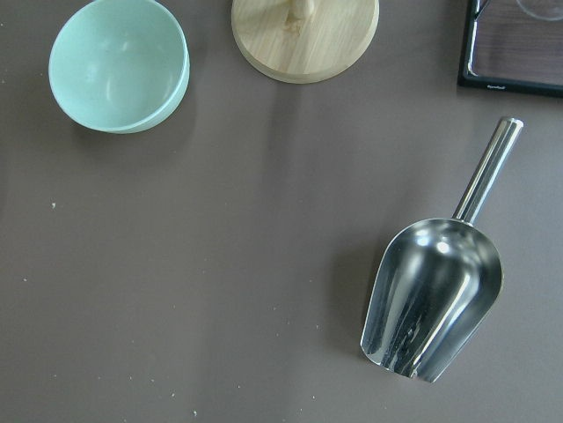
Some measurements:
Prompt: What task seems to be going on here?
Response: No action is clearly under way, though the scoop and empty bowl may be set out for a scooping task.

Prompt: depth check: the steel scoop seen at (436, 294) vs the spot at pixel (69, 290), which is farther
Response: The spot at pixel (69, 290).

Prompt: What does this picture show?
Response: It shows a metal scoop, a light green bowl, a round wooden piece with a knob and part of a black-framed object on a dark surface.

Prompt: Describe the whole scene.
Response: A shiny metal scoop lies on a dark grey-brown surface at the right. A pale mint-green bowl sits at the upper left, and a round wooden piece with a knob is at the top edge. Part of a black-framed, clear-looking object shows in the upper right corner.

